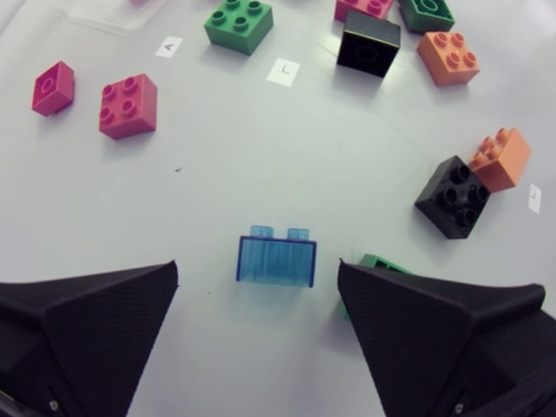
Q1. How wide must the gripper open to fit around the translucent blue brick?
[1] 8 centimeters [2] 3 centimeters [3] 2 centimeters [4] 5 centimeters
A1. [3]

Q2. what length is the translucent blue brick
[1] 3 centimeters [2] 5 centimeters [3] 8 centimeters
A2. [1]

